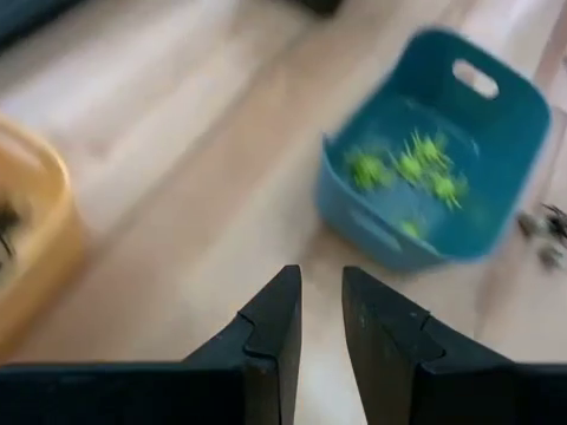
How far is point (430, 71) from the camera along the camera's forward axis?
27.1 centimetres

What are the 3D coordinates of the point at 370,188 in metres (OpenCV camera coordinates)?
(0.057, -0.016, 0.251)

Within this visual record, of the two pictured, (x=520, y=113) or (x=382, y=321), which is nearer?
(x=382, y=321)

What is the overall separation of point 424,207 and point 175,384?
243 mm

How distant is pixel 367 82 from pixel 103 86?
19.2cm

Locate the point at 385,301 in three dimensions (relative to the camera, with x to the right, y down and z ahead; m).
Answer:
(0.022, 0.019, 0.081)

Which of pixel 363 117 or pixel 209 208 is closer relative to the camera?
pixel 209 208

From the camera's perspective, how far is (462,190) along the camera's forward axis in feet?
0.86

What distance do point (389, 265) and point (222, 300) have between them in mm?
97

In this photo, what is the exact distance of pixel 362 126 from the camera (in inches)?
10.30

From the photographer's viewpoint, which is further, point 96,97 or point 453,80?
point 453,80

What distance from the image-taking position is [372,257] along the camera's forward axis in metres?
0.23

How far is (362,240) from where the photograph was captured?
217mm

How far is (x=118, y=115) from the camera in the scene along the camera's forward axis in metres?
0.25

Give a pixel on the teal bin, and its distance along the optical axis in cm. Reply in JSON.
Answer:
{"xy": [440, 165], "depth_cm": 27.0}

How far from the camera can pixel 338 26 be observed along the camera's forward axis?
0.32 meters

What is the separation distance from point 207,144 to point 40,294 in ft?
0.41

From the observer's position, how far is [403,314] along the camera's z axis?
75 millimetres
